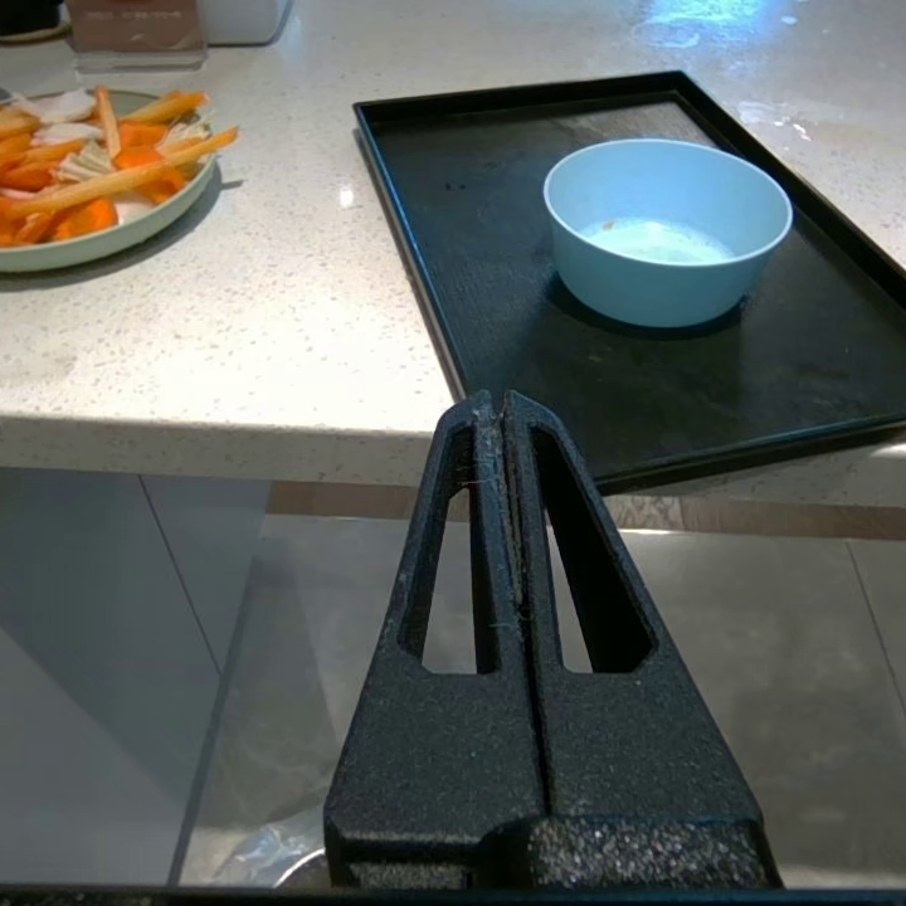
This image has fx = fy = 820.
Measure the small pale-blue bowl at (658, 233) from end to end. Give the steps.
Real size ~ 11.5 cm
Endpoints: (553, 233), (788, 233)
Apparent size = 788 - 553 = 235 px
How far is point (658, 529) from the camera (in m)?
1.37
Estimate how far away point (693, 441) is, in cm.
35.5
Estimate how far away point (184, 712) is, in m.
0.93
